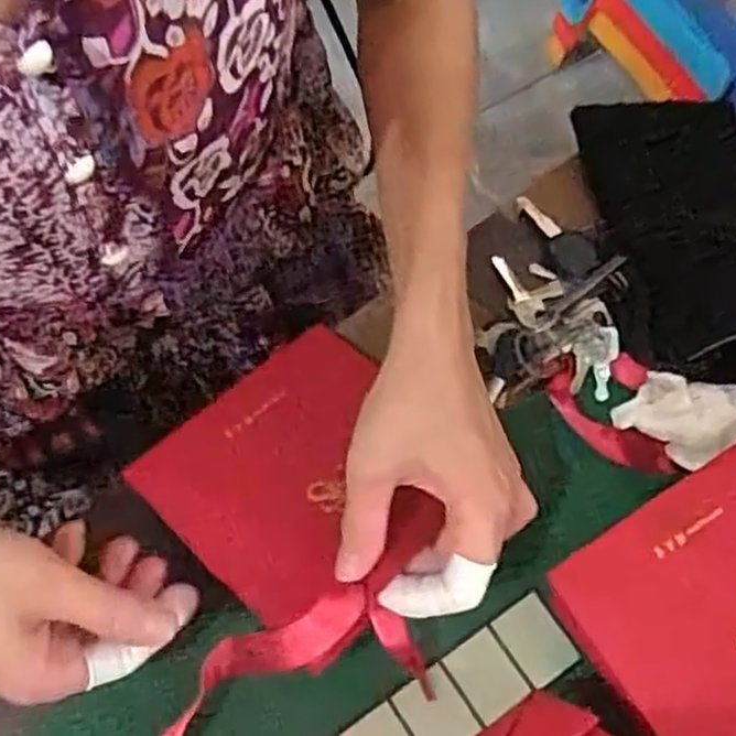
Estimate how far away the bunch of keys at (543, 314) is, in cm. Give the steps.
Edges: (520, 196), (520, 392)
Actual size ≈ 11.7 cm
Size in the image = 392 − 196 = 196 px
Focal length ≈ 830 px
Depth = focal length × actual size / size in the image = 830 × 11.7 / 196 = 49.5 cm
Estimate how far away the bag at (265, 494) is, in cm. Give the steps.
Edges: (167, 525), (377, 364)
Actual size ≈ 13.6 cm
Size in the image = √((377 − 167)² + (525 − 364)²) = 265 px
Depth = focal length × actual size / size in the image = 830 × 13.6 / 265 = 42.6 cm
